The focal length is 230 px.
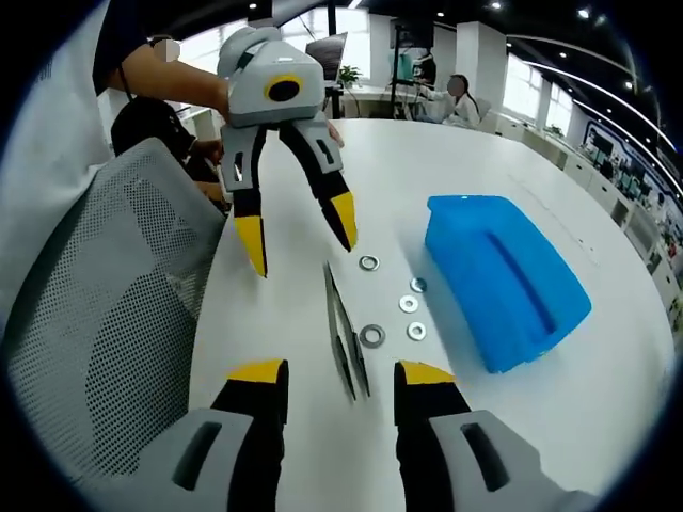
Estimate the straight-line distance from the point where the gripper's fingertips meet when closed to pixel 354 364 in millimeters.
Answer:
26

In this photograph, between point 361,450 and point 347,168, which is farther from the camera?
point 347,168

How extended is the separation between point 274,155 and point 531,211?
1.735 feet

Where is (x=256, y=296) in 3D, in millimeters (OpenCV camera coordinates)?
(-78, 31, 188)

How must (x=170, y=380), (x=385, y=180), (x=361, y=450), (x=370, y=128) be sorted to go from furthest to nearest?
1. (x=370, y=128)
2. (x=385, y=180)
3. (x=170, y=380)
4. (x=361, y=450)

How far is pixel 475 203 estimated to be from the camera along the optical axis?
20.9cm

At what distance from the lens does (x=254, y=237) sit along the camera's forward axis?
155 millimetres

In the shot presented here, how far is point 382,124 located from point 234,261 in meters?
0.657

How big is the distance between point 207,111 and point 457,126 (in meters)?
3.665

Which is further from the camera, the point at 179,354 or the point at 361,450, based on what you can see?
the point at 179,354

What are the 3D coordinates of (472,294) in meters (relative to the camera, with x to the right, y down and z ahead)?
(0.100, 0.027, 0.156)

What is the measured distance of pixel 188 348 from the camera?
18.1 cm

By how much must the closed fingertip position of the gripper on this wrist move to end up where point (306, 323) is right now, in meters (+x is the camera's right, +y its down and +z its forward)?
(-0.034, -0.012, 0.045)

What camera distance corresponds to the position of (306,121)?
6.59 inches

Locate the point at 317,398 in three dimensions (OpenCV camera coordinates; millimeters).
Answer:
(-18, 92, 130)

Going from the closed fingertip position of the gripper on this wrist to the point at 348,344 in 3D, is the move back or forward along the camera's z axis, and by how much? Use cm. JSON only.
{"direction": "forward", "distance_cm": 3.4}

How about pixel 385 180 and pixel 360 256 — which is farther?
pixel 385 180

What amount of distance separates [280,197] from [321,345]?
8.75 inches

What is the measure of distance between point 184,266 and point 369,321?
215mm

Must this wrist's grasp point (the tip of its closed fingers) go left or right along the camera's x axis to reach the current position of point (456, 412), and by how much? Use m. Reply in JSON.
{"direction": "right", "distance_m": 0.037}

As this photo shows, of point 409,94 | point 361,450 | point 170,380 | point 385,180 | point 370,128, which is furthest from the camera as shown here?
point 409,94

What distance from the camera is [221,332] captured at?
0.531ft

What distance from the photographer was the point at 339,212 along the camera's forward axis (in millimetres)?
181

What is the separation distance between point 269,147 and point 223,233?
0.329 m

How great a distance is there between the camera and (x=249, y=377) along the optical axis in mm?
81

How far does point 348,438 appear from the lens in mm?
111

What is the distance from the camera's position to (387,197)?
299 mm
